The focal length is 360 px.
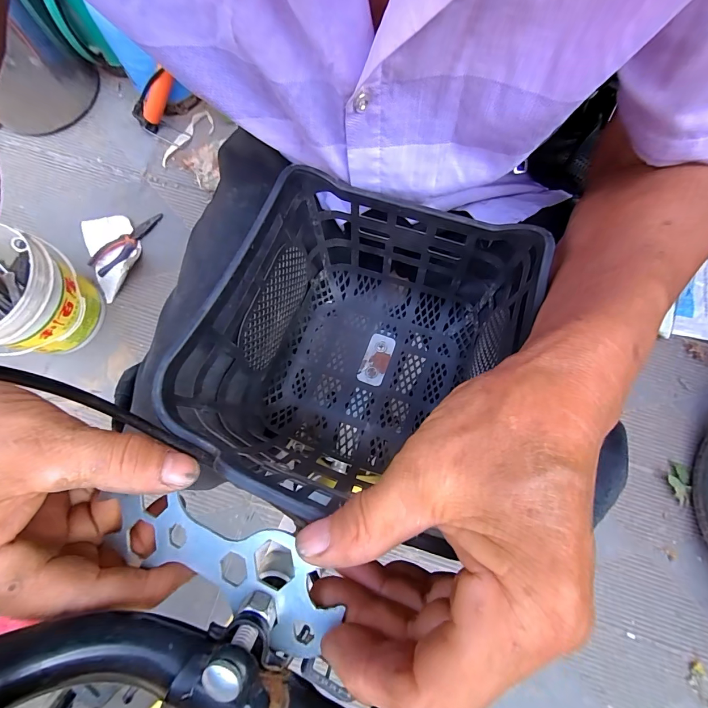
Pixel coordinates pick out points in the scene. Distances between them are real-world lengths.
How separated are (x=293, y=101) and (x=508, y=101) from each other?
0.410 feet

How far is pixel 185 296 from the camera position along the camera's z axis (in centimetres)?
27.3

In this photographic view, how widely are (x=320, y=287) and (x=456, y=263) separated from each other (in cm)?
12.6

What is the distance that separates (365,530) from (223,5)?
0.256 metres

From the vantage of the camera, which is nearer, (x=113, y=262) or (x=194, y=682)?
(x=194, y=682)

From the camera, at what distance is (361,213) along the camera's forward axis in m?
0.279

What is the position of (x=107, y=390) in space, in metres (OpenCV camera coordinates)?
(-0.495, 0.073, 0.725)

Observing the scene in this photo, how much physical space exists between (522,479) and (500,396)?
0.094 ft

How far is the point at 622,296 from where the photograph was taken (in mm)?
155

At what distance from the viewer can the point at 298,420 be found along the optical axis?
31.0 centimetres

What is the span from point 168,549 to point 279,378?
0.172 meters

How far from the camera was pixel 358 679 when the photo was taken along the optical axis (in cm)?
11.0

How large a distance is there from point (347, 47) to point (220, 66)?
0.081 meters

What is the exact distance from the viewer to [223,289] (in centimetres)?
21.5

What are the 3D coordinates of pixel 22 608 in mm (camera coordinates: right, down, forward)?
(-115, 89, 126)

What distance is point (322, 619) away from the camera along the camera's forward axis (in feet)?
0.448

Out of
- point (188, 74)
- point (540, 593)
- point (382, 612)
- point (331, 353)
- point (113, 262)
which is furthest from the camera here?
point (113, 262)

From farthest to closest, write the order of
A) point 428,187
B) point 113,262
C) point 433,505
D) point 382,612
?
point 113,262 → point 428,187 → point 382,612 → point 433,505

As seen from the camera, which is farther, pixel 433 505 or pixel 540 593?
pixel 433 505

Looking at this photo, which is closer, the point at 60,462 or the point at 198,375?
the point at 60,462

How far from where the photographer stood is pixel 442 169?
0.821 ft

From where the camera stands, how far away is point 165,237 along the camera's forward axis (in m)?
0.799

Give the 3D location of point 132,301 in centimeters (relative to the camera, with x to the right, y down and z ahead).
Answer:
(-47.1, -11.2, 76.9)
